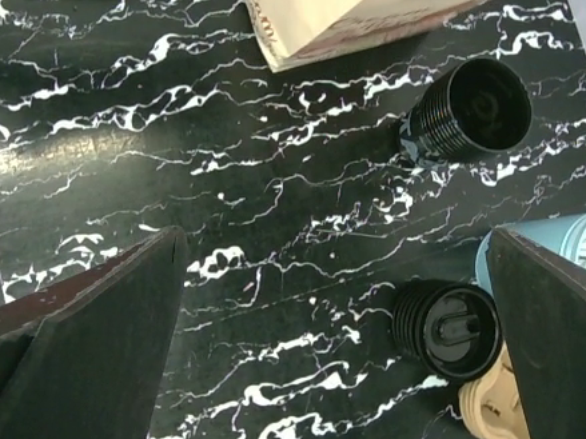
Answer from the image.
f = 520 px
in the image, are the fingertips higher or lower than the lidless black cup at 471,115 Lower
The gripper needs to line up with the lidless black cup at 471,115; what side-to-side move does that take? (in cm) 13.6 centimeters right
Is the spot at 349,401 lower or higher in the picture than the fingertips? Lower
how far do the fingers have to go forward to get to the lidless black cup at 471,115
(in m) Approx. 0.305 meters
